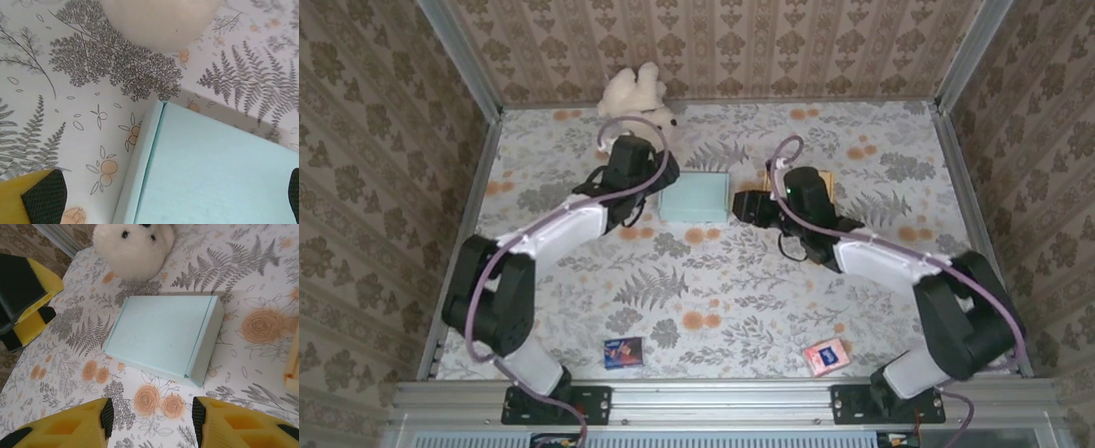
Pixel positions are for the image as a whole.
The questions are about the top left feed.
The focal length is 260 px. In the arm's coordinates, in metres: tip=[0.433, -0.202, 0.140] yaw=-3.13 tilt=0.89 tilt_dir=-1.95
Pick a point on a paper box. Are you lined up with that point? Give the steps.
Paper box: pixel (217, 186)
Where the gripper would land if it went straight down: (108, 182)
Gap right in the image: about 0.072 m
Gap up in the image: about -0.004 m
Image right, in the arm's axes = (cos(yaw), sin(yaw)) = (cos(-3.13), sin(-3.13)) = (-1.000, -0.012)
Image up, in the arm's axes = (-sin(yaw), cos(yaw)) = (0.012, -1.000)
Move = gap right * image right + gap up * image up = 0.072 * (-1.000, -0.012) + (-0.004) * (0.012, -1.000) = (-0.072, 0.003) m
Target = tip + move = (0.433, -0.202) + (-0.072, 0.003) = (0.361, -0.199) m
Distance to move = sqrt((-0.072)^2 + 0.003^2) = 0.072 m
Lined up (within 0.02 m)? 0.072 >= 0.02, so no
